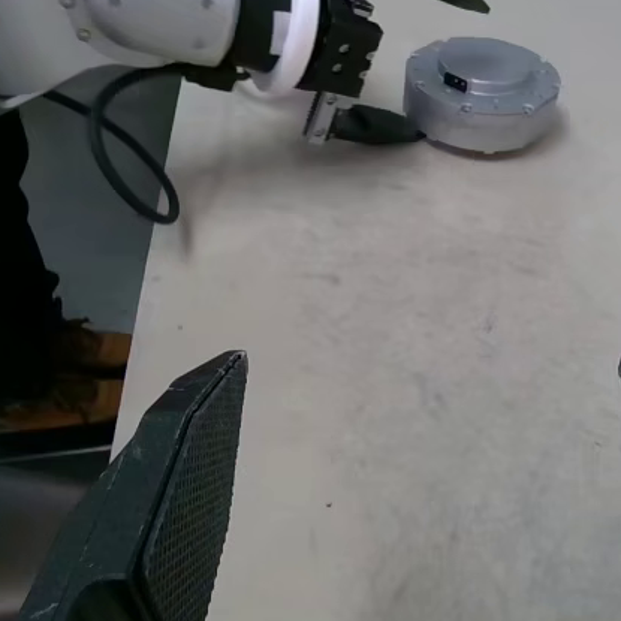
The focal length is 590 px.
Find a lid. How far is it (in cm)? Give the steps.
Pixel: (494, 68)
Edges: (403, 86), (556, 102)
Size in the image = sqrt((556 - 403)^2 + (102 - 86)^2) = 154 px
True size ≈ 8.9 cm
Distance from the camera = focal length * true size / size in the image = 590 * 8.9 / 154 = 34.1 cm
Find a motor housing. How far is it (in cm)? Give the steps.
Pixel: (482, 111)
Edges: (404, 86), (556, 103)
Size in the image = sqrt((556 - 404)^2 + (103 - 86)^2) = 153 px
True size ≈ 8.8 cm
Distance from the camera = focal length * true size / size in the image = 590 * 8.8 / 153 = 33.9 cm
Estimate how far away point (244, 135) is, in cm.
36.4
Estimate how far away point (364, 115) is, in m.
0.345
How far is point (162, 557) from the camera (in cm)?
6.4
